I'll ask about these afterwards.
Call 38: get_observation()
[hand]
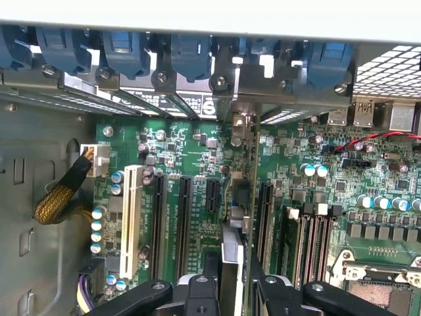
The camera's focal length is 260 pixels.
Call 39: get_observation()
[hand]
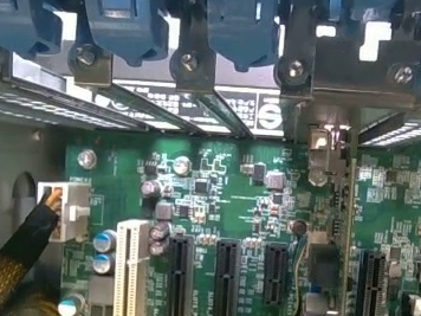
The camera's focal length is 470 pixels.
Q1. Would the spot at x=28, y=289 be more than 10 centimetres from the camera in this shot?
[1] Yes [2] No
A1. [1] Yes

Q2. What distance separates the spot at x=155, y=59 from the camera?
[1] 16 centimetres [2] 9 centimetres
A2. [2] 9 centimetres

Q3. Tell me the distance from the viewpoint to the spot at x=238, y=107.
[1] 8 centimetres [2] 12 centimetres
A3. [2] 12 centimetres

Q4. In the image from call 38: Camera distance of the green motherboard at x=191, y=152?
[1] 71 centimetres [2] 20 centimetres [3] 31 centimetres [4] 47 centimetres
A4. [2] 20 centimetres

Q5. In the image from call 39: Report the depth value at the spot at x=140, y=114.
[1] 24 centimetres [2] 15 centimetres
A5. [2] 15 centimetres

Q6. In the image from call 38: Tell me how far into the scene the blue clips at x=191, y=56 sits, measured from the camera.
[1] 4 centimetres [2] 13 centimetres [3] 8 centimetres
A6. [3] 8 centimetres

